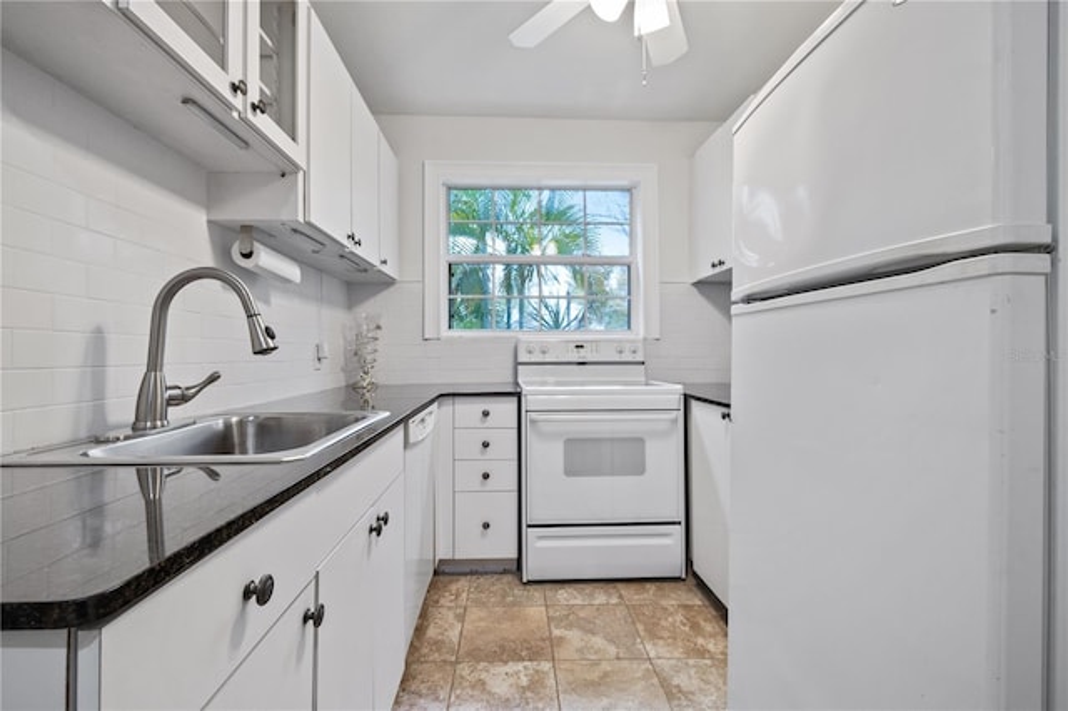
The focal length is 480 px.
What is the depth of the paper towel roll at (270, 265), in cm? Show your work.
Edges: (230, 248), (302, 276)
Physical size ≈ 26.0 cm
Apparent size = √((302 − 230)² + (276 − 248)²) = 77 px
Depth = focal length × physical size / apparent size = 480 × 26.0 / 77 = 162.1 cm
